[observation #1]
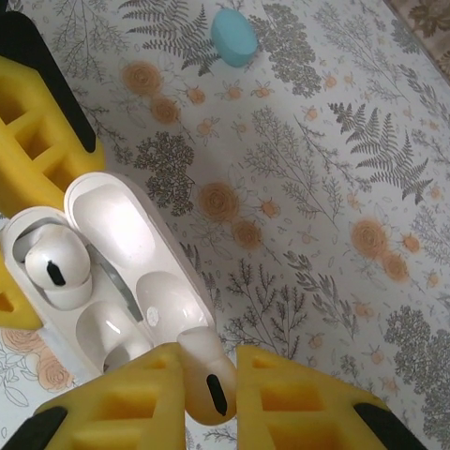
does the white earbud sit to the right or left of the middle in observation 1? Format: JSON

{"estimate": "left"}

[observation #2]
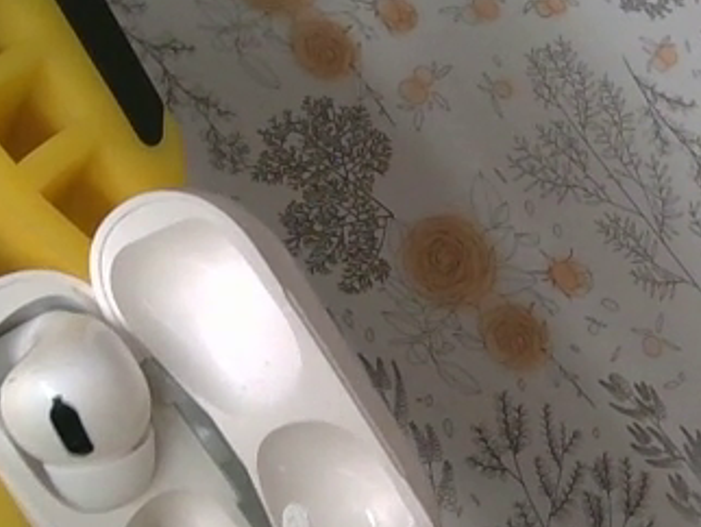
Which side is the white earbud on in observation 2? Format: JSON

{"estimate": "left"}

